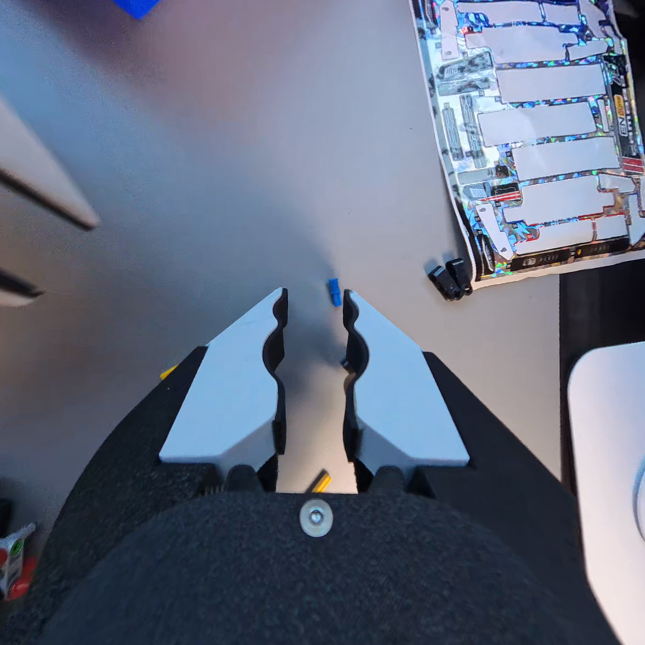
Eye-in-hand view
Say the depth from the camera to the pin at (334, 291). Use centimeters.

Somewhere near 15.9 centimeters.

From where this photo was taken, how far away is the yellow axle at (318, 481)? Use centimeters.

The yellow axle at (318, 481) sits about 15.9 centimeters away.

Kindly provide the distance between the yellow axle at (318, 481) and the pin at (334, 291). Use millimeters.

Roughly 106 millimeters.

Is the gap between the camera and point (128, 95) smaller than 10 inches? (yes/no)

yes

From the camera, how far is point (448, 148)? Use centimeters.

Its depth is about 17.7 centimeters.

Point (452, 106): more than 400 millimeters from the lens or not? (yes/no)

no

